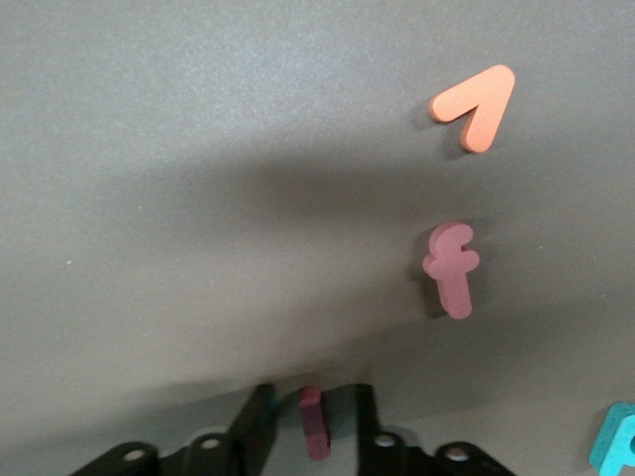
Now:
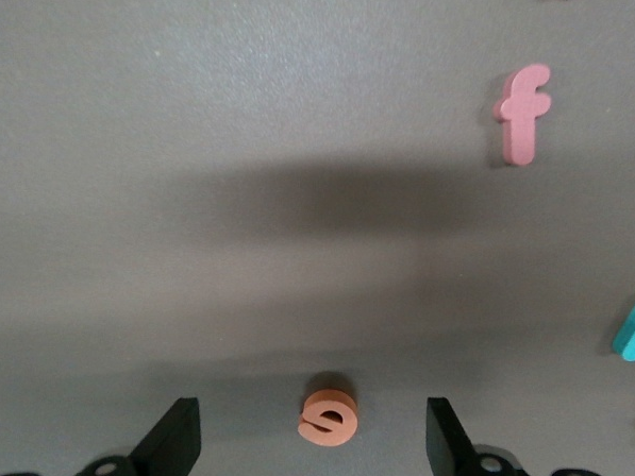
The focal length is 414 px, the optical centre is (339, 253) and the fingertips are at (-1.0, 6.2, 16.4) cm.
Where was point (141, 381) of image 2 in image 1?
out of view
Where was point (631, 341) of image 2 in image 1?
[606, 461]
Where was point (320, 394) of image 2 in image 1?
out of view
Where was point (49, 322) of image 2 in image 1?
out of view
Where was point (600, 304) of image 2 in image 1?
[569, 425]
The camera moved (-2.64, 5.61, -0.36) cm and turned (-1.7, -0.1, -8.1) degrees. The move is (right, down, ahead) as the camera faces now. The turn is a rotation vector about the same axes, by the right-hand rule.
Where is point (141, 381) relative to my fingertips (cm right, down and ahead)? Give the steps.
Same point in image 1: out of view, so can't triangulate
Depth ≈ 18.1 cm
Right of the camera = (x - centre x) · depth / focal length = (141 - 339) · 18.1 / 414 = -8.7 cm
Down from the camera = (y - centre y) · depth / focal length = (381 - 253) · 18.1 / 414 = 5.6 cm
Offset = (right, down, depth) - fingertips = (-8.7, 5.6, 18.1) - (-1.0, 6.2, 16.4) = (-7.7, -0.6, 1.7) cm
If I closed now, would that point be between the fingertips? no
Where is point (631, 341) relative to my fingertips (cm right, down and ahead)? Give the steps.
Same point in image 1: (606, 461)
Lens distortion: small
With the camera's turn undone = (606, 461) rotated by (1.7, 0.1, 8.1) degrees = (572, 481)
Shift in y = 481 - 341 = 140 px
Pixels from centre = 481 - 253 = 228 px
Depth = (focal length · move down - pixels from centre · move ahead) / shift = (414 · 5.61 - 228 · (-0.36)) / 140 = (2322.54 - (-82.08)) / 140 = 2404.62 / 140 = 17.2 cm
Right of the camera ≈ 12.3 cm
Down from the camera ≈ 3.7 cm
Offset = (right, down, depth) - fingertips = (12.3, 3.7, 17.2) - (-1.0, 6.2, 16.4) = (13.3, -2.5, 0.8) cm
If I closed now, would that point be between the fingertips? no
